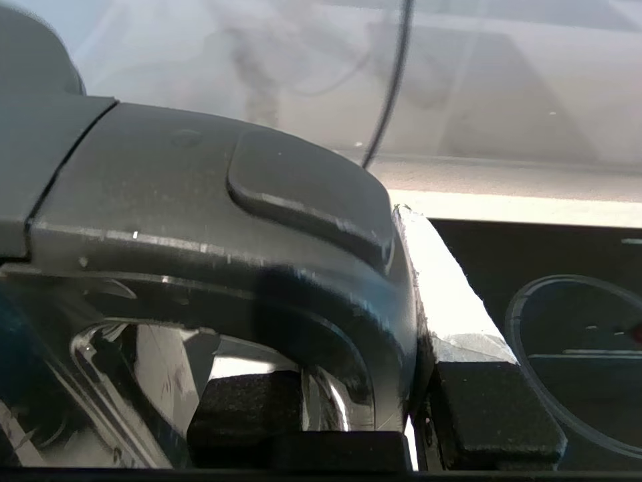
* **depth separation pixel 506,371 to pixel 336,93:** 394 millimetres
* **pixel 388,75 depth estimate:** 463 millimetres
* **Euclidean distance pixel 506,371 to pixel 291,74:** 430 millimetres
* **pixel 291,74 depth value:** 456 millimetres
* **true distance pixel 356,26 to pixel 336,93:** 70 millimetres
* **pixel 569,47 z distance from camera:** 457 millimetres
